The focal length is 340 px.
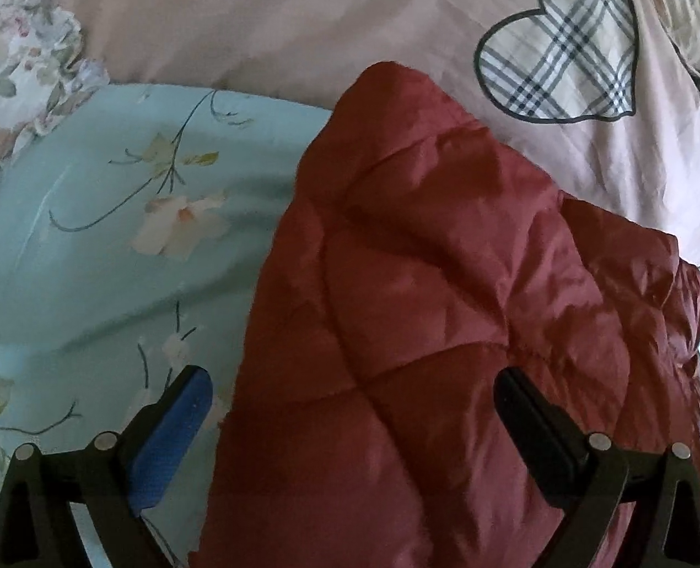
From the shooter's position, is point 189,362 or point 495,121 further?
point 495,121

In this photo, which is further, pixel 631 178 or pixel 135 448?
pixel 631 178

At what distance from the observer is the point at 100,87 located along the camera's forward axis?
23.2 cm

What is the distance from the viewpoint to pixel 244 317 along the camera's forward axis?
7.83 inches

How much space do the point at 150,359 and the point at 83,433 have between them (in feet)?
0.20

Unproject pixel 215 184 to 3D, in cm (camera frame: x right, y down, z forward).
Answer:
(-9.6, -7.0, 22.3)

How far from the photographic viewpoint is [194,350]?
179mm

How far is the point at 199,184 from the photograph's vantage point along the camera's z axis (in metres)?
0.22

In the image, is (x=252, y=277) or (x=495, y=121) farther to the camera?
(x=495, y=121)

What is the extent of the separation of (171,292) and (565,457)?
0.21m

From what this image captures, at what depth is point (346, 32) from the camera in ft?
0.69

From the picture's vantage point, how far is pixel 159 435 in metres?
0.07

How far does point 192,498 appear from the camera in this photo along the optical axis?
0.453ft

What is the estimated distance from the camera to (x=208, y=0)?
0.620ft

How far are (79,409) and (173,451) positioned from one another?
12.1 cm

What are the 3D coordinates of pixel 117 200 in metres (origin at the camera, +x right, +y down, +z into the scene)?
(-0.166, -0.058, 0.196)

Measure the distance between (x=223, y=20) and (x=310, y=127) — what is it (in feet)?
0.41
